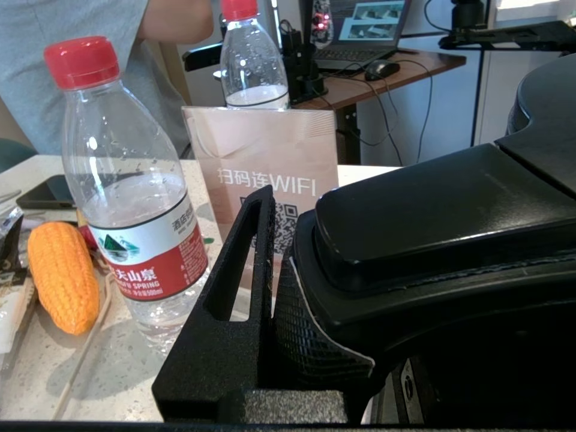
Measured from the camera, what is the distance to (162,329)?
260mm

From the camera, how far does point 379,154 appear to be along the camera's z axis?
1754 millimetres

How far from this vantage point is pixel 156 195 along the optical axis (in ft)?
0.71

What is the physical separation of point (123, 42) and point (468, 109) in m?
1.30

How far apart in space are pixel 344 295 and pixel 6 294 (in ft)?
1.14

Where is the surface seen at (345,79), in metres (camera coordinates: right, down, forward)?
(0.153, -0.361, 1.033)

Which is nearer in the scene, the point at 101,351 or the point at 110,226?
the point at 110,226

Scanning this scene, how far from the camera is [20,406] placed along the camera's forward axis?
26.2cm

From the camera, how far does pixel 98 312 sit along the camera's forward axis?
0.31m

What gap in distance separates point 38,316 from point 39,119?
0.54 meters

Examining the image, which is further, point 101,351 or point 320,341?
point 101,351

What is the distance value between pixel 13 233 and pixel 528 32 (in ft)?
4.19

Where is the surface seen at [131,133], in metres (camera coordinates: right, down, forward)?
(-0.083, -0.043, 0.205)

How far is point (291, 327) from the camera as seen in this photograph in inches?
3.22

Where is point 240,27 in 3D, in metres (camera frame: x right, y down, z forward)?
(-0.043, -0.170, 0.350)

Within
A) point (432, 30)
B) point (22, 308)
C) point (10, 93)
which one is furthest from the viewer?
point (432, 30)

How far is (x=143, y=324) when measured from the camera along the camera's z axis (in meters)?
0.26

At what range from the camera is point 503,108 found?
1461mm

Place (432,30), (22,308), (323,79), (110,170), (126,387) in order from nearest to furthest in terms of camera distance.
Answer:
1. (110,170)
2. (126,387)
3. (22,308)
4. (323,79)
5. (432,30)

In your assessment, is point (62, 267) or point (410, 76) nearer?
point (62, 267)

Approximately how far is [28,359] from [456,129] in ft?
5.30

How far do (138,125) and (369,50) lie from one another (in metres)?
1.10

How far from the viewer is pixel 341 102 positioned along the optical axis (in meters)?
0.93
